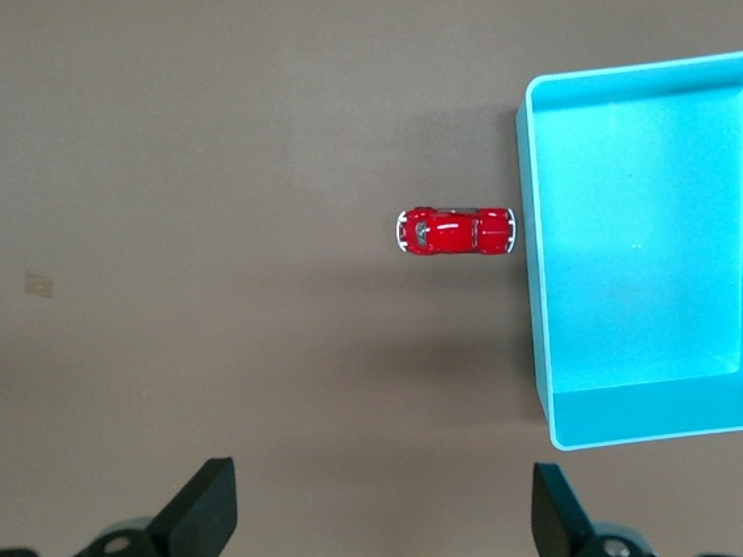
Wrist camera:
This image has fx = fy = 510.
> Tell me whether the toy located at (428, 230) sits left of the fingers.
no
> From the fingertips, how far forward (along the gripper axis) is the toy located at (428, 230)? Measure in inches.
about 13.0 inches
